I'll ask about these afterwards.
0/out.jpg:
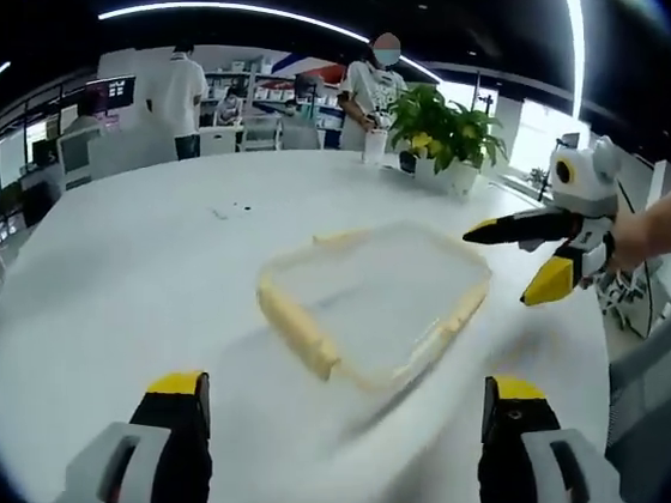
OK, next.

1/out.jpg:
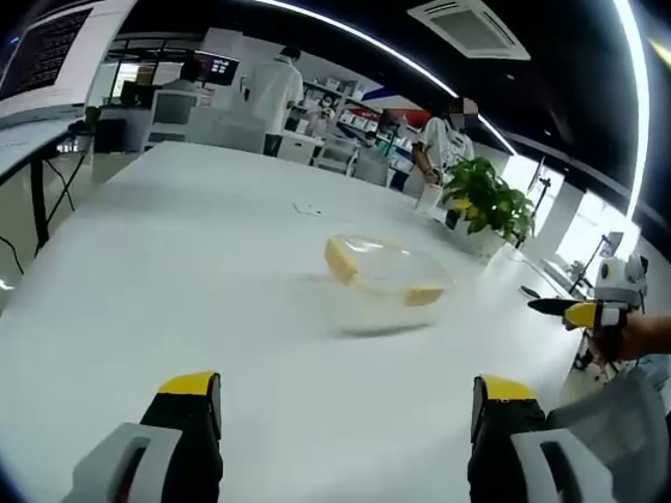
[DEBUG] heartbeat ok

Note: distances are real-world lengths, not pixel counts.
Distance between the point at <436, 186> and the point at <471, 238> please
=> 364 mm.
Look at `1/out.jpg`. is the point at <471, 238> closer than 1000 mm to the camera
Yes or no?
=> Yes.
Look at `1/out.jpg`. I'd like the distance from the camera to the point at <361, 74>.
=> 4922 mm.
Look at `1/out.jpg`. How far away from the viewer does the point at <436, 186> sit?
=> 1058 mm.
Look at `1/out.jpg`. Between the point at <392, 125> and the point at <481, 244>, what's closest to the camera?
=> The point at <481, 244>.
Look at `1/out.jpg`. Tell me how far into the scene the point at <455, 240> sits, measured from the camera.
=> 870 mm.
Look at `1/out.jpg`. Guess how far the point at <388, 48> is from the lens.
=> 3577 mm.
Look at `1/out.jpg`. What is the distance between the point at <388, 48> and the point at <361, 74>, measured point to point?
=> 1439 mm.
